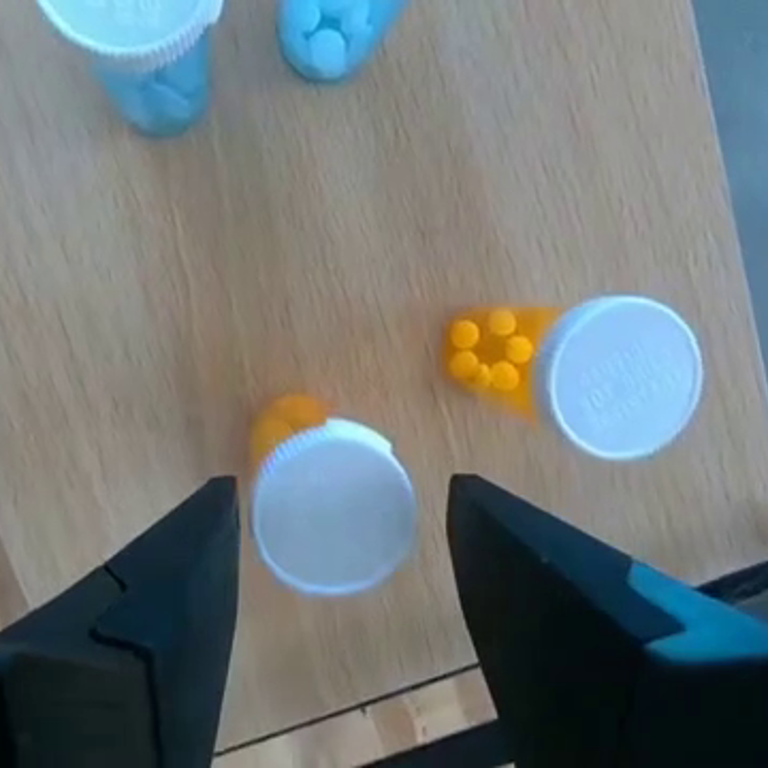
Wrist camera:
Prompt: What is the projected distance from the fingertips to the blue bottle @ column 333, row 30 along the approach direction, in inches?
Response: 2.6 in.

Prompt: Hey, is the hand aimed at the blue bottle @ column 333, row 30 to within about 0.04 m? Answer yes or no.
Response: No.

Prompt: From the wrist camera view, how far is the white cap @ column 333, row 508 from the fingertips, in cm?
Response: 0.4 cm.

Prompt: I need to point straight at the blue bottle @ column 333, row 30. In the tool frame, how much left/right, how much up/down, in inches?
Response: Left 0.1 in, then up 2.9 in.

